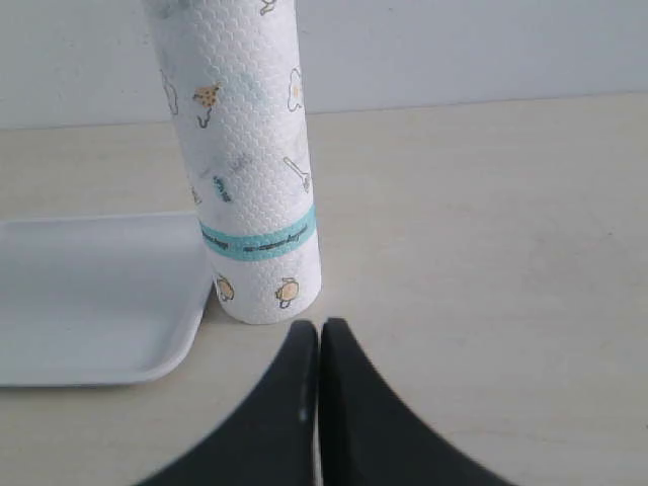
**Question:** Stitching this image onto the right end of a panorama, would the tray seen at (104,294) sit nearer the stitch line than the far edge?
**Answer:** yes

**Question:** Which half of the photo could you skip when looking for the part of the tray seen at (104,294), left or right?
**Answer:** right

